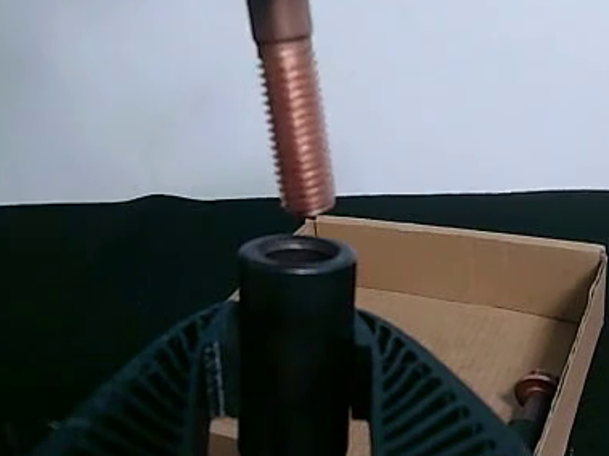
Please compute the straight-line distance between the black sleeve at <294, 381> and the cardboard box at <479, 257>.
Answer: Around 0.244 m, point to point.
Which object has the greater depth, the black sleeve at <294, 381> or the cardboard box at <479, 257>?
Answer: The cardboard box, I'd say.
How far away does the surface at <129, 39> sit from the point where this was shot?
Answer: Looks like 0.491 m.
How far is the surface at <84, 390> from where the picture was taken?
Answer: Looks like 0.375 m.
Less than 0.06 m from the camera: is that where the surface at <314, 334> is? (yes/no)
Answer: No.
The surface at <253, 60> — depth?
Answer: About 0.471 m from the camera.
